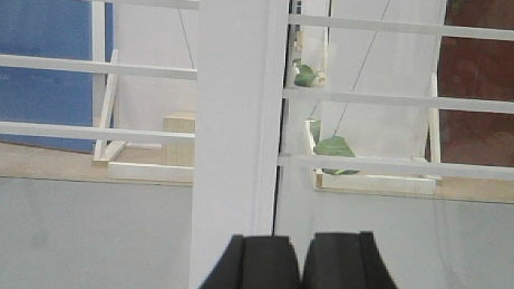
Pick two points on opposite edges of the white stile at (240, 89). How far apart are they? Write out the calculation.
True size ≈ 7.2 cm
Edge pixels: (198, 87), (281, 91)
Size in the image = √((281 - 198)² + (91 - 87)²) = 83 px
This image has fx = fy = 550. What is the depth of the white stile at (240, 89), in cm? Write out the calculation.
Depth = focal length · true size / size in the image = 550 · 7.2 / 83 = 47.7 cm
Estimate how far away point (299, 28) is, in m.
0.492
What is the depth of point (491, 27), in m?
0.492
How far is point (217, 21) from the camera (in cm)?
46.1
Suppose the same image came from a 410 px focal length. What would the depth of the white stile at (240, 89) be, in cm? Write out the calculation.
Depth = focal length · true size / size in the image = 410 · 7.2 / 83 = 35.6 cm
